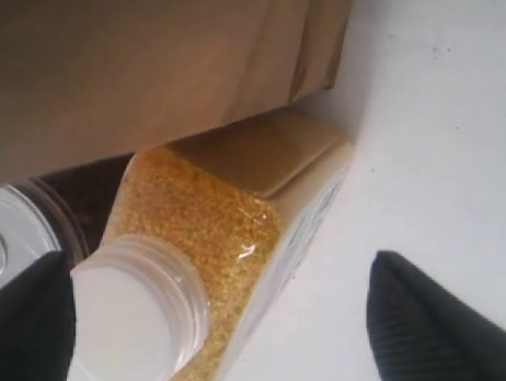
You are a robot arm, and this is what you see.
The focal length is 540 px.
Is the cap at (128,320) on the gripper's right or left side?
Left
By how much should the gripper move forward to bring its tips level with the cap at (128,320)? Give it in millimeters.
Approx. 16 millimeters
